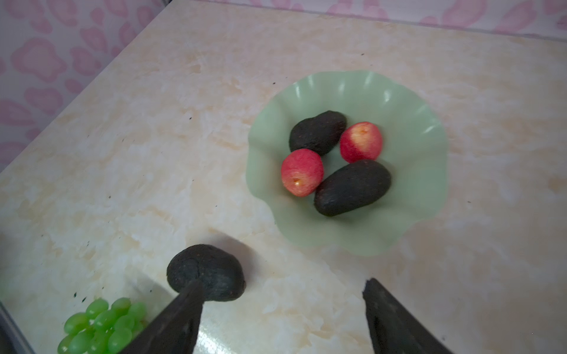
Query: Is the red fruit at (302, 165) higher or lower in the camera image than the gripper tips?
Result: Higher
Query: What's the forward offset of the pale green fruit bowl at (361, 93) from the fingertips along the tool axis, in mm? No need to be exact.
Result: 228 mm
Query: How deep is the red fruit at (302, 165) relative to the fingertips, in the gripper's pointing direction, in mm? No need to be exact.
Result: 151 mm
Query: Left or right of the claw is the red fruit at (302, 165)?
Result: Right
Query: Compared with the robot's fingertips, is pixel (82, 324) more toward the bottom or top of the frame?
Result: Bottom
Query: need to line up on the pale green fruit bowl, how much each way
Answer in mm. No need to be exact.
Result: Right: 113 mm; up: 61 mm
